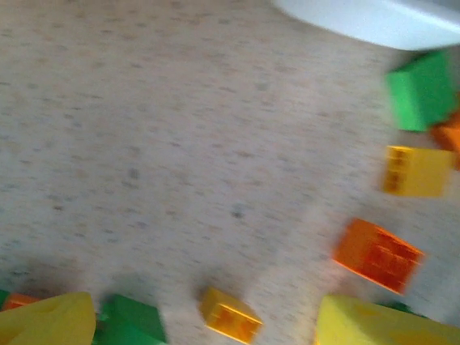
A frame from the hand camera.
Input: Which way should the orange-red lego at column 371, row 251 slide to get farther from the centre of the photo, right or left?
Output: Right
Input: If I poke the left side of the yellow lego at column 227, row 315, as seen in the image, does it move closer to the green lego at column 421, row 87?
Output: Yes
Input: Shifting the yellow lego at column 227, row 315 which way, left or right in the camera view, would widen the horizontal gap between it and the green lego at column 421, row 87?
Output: Left
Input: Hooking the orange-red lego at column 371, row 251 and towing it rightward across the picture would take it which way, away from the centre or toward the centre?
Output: Away from the centre
